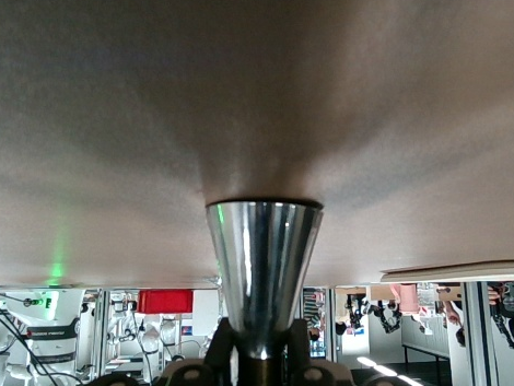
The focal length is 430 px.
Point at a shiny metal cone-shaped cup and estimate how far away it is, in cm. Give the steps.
Location: (261, 237)
Opposite edges: (264, 200), (264, 359)
Apparent size = 359 - 200 = 159 px
Physical size ~ 4.9 cm
Depth = focal length * physical size / apparent size = 430 * 4.9 / 159 = 13.3 cm
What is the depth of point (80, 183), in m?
0.109
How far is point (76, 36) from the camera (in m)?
0.050
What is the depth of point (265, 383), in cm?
12.8
